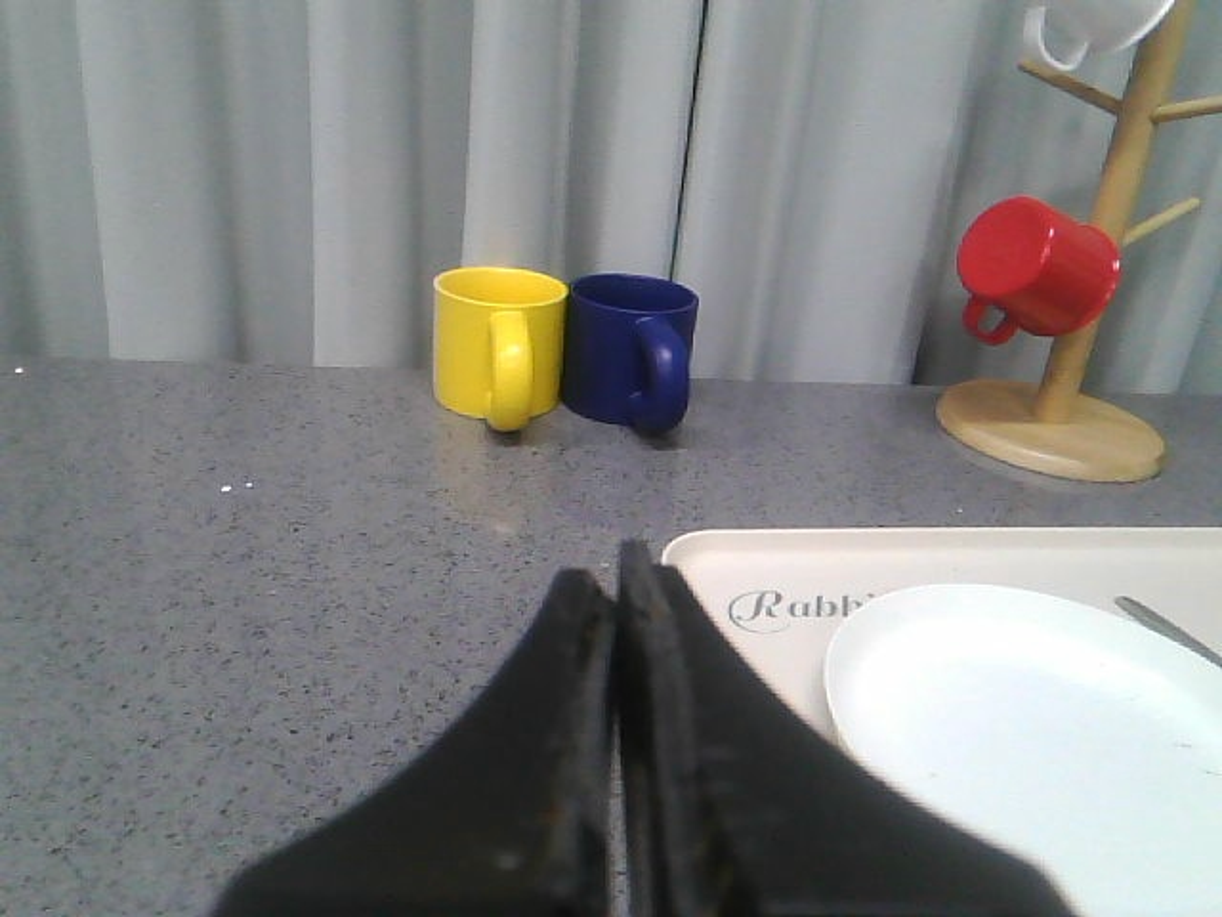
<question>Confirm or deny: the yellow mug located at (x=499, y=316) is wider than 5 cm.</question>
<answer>Yep</answer>
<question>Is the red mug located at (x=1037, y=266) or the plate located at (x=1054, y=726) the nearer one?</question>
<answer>The plate</answer>
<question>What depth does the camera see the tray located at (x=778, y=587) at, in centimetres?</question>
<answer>Approximately 45.8 cm</answer>
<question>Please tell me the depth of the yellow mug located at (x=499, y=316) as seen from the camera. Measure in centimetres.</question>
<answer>Approximately 57.6 cm</answer>
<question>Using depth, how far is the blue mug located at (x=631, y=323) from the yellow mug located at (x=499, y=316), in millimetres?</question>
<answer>Approximately 83 mm</answer>
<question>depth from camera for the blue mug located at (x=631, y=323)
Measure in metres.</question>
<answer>Approximately 0.590 m</answer>
